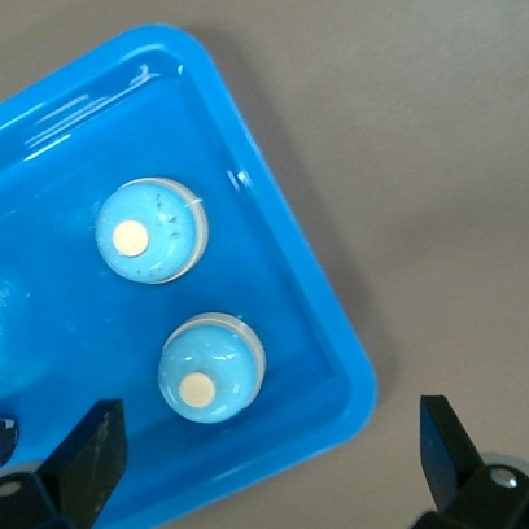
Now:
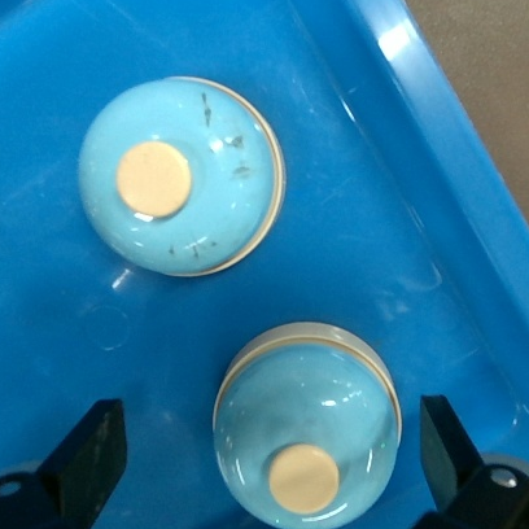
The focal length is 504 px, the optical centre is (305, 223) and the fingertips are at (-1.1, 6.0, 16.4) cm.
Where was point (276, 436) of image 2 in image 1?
[186, 369]
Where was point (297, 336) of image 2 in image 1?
[206, 319]
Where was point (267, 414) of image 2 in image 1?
[184, 358]
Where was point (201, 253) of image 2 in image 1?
[153, 274]
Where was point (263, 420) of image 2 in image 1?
[181, 361]
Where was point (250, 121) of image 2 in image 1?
[183, 206]
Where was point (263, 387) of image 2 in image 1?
[184, 345]
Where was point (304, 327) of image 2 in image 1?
[213, 315]
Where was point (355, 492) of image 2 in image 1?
[227, 401]
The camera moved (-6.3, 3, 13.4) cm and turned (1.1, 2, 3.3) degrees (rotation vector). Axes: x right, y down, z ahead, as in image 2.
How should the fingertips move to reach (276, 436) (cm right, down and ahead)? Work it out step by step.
In image 1: (186, 369)
Lens distortion: small
Corrected for the turn = (186, 369) rotated by (-1.1, -2, -3.3) degrees = (176, 388)
Parallax in x = 176 − 276 = -100 px
Pixels from centre = 176 − 305 = -129 px
Depth = (focal length × move right − pixels from centre × move ahead) ÷ parallax = (504 × (-6.3) − (-129) × 13.4) ÷ (-100) = (-3175.2 − (-1728.6)) ÷ (-100) = -1446.6 ÷ (-100) = 14.5 cm
Right of the camera = (x − centre x) × depth ÷ focal length = (276 − 305) × 14.5 ÷ 504 = -0.8 cm
Down from the camera = (y − centre y) × depth ÷ focal length = (436 − 223) × 14.5 ÷ 504 = 6.1 cm
From the fingertips = (right, down, depth) − fingertips = (-0.8, 6.1, 14.5) − (-1.1, 6.0, 16.4) = (0.3, 0.1, -1.9) cm
If I closed now, would that point be between the fingertips? yes
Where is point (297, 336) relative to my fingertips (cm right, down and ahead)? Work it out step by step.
In image 1: (206, 319)
Lens distortion: small
Corrected for the turn = (206, 319) rotated by (-1.1, -2, -3.3) degrees = (193, 336)
Parallax in x = 193 − 297 = -104 px
Pixels from centre = 193 − 305 = -112 px
Depth = (focal length × move right − pixels from centre × move ahead) ÷ parallax = (504 × (-6.3) − (-112) × 13.4) ÷ (-104) = (-3175.2 − (-1500.8)) ÷ (-104) = -1674.4 ÷ (-104) = 16.1 cm
Right of the camera = (x − centre x) × depth ÷ focal length = (297 − 305) × 16.1 ÷ 504 = -0.3 cm
Down from the camera = (y − centre y) × depth ÷ focal length = (336 − 223) × 16.1 ÷ 504 = 3.6 cm
From the fingertips = (right, down, depth) − fingertips = (-0.3, 3.6, 16.1) − (-1.1, 6.0, 16.4) = (0.8, -2.4, -0.3) cm
If I closed now, would that point be between the fingertips? no
